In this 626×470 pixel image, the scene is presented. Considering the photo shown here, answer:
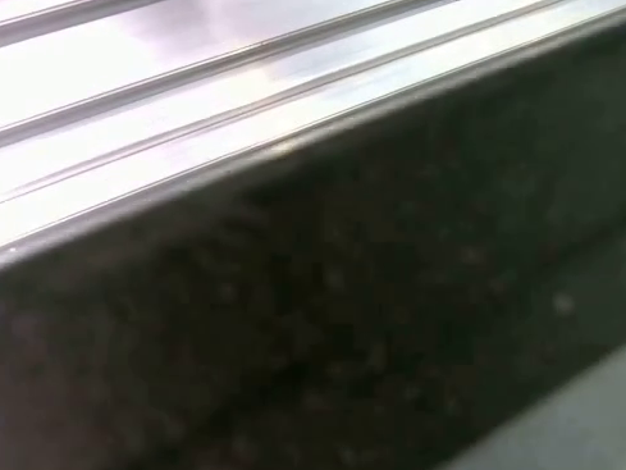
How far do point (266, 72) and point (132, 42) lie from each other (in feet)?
0.177

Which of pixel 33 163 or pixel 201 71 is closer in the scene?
pixel 33 163

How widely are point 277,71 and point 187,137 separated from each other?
0.159 feet

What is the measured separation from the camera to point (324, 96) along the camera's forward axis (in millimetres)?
215

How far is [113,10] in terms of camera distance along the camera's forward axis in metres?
0.201

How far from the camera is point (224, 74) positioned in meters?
0.208

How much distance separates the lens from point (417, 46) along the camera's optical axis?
0.759 feet

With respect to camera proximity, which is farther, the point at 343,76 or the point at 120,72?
the point at 343,76

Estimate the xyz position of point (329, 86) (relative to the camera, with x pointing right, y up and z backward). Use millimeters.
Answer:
(7, 62, -217)

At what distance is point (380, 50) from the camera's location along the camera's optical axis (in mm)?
227

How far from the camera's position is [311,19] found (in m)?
0.223

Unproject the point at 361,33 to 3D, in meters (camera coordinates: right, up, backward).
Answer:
(0.021, 0.087, -0.227)

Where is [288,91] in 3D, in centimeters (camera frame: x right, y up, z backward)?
(-1.0, 5.9, -21.2)

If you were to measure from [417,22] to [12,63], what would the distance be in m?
0.169

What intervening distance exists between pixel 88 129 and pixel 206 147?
4.4 centimetres

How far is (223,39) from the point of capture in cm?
21.1

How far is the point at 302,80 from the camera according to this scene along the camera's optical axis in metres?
0.215

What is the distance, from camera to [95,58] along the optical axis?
0.640 ft

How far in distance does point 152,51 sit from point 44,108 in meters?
0.047
